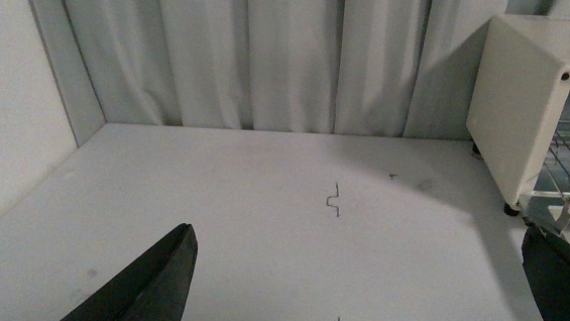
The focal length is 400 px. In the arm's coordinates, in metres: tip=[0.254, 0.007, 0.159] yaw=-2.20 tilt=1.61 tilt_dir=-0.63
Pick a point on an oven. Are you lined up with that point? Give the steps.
Oven: at (526, 115)
Spot straight below the gripper: below the picture
Error right in the picture: about 0.229 m
Error up in the picture: about 0.325 m
Picture right, in the arm's axes = (cos(yaw), sin(yaw)) = (cos(-2.20), sin(-2.20)) = (-0.589, -0.808)
Picture up, in the arm's axes = (-sin(yaw), cos(yaw)) = (0.808, -0.589)
Move = error right * picture right + error up * picture up = 0.229 * (-0.589, -0.808) + 0.325 * (0.808, -0.589) = (0.128, -0.376) m
Target = tip + move = (0.254, 0.007) + (0.128, -0.376) = (0.382, -0.369) m
Length of the move = sqrt(0.128^2 + (-0.376)^2) = 0.397 m
Lined up (within 0.02 m)? 0.397 >= 0.02, so no
